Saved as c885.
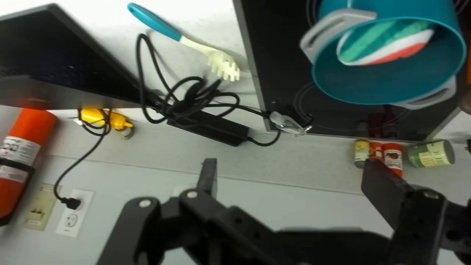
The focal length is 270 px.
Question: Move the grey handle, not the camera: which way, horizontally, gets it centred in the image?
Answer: left

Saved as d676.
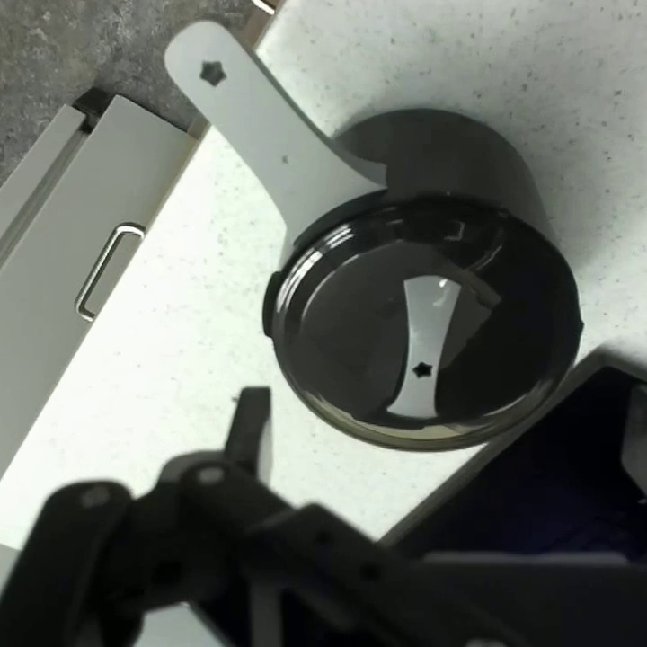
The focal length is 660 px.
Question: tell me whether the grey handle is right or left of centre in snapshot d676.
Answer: left

